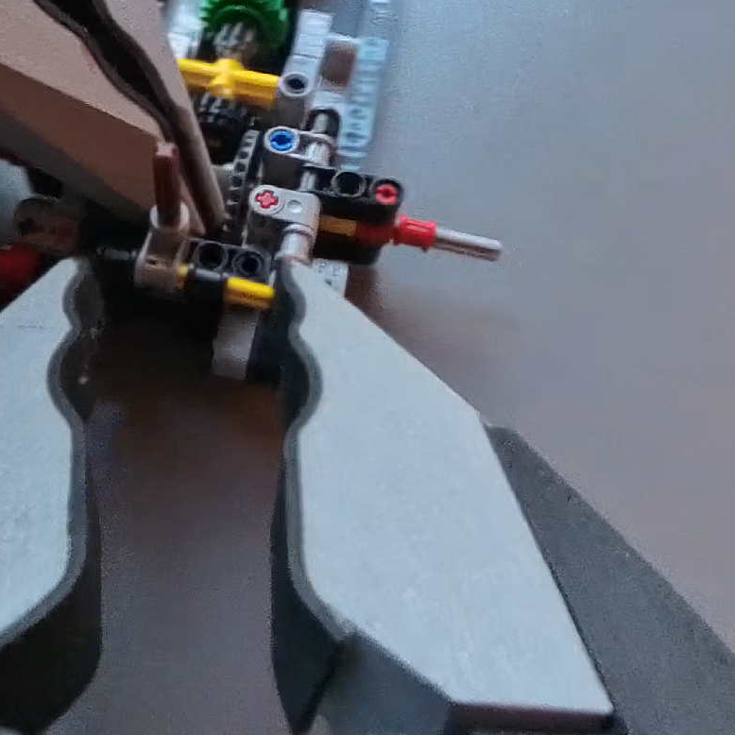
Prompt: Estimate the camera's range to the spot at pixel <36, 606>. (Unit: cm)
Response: About 7 centimeters.

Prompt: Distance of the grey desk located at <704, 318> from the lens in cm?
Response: About 20 centimeters.

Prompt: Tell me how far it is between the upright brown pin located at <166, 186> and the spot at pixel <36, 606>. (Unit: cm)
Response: About 9 centimeters.

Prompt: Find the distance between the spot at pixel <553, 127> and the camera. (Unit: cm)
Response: About 22 centimeters.

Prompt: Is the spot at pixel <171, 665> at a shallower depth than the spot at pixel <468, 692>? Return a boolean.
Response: False

